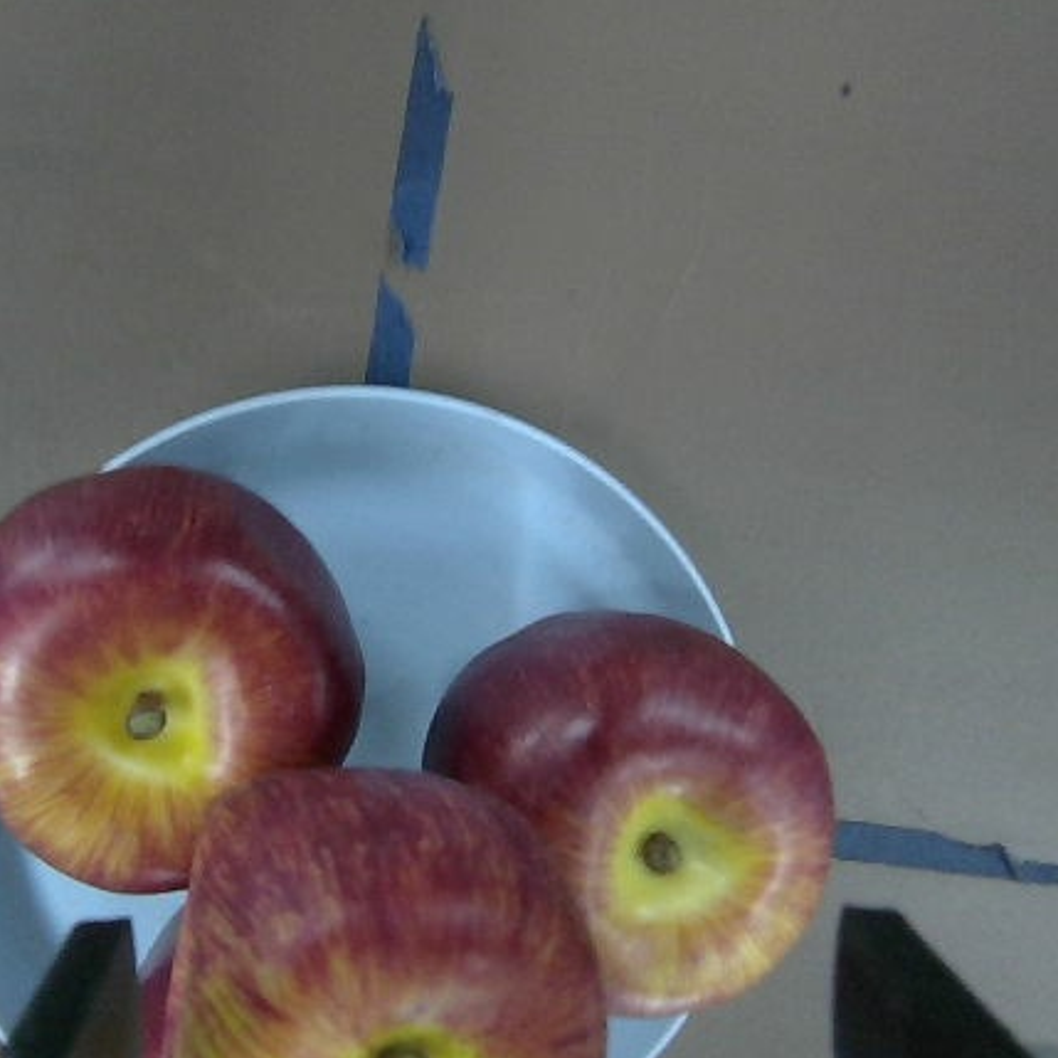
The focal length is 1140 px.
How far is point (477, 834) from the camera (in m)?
0.158
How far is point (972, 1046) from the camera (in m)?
0.112
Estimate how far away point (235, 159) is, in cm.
24.9
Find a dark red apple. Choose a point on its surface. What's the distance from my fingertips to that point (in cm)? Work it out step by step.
Where the fingertips would meet: pixel (481, 946), depth ≈ 16.0 cm
Dark red apple: pixel (385, 945), depth ≈ 14.4 cm
Forward = object depth - fingertip depth = 14.4 - 16.0 = -1.6 cm
Right of the fingertips ≈ -1.3 cm
Down from the fingertips ≈ -0.6 cm
Distance = √(forward² + right² + down²) = √((-1.6)² + (-1.3)² + (-0.6)²) = 2.1 cm
